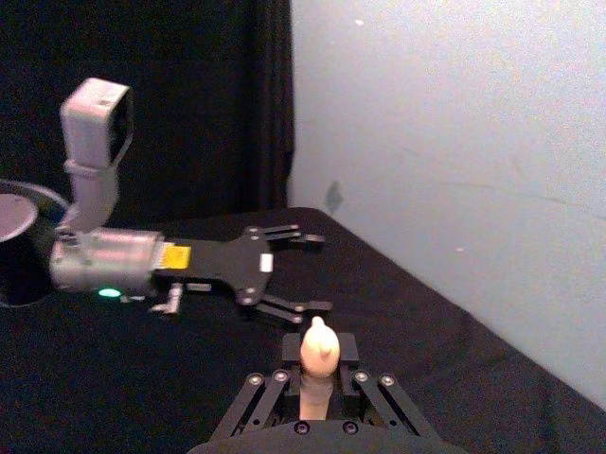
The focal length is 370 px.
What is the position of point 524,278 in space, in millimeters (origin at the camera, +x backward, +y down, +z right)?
(-421, 58, 254)

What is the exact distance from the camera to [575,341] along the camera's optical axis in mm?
380

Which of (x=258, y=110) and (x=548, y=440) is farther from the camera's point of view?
(x=258, y=110)

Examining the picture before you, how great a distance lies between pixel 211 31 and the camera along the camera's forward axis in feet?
2.69

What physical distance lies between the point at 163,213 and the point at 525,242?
2.560 ft

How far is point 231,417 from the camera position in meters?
0.11

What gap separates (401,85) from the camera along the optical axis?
1.833 feet

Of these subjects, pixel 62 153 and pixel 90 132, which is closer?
pixel 90 132

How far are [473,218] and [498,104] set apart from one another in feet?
0.46

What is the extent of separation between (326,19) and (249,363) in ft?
2.11

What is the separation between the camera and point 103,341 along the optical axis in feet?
1.37

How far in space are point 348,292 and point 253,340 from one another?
16.5 centimetres

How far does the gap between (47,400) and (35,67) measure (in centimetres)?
67.5

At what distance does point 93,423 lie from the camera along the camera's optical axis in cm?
32.2

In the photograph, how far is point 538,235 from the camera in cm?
39.9

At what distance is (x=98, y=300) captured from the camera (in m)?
0.49

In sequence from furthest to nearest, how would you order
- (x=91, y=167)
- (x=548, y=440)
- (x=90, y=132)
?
(x=548, y=440), (x=91, y=167), (x=90, y=132)

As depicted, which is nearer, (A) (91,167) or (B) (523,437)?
(A) (91,167)

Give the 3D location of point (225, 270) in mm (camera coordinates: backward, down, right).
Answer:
(-314, 36, -63)

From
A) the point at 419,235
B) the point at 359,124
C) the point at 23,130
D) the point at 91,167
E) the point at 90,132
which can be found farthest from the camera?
the point at 23,130

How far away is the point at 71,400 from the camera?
1.123ft

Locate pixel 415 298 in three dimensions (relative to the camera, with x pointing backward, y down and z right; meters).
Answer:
(-0.523, 0.100, 0.161)

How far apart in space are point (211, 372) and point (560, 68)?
45.8 centimetres
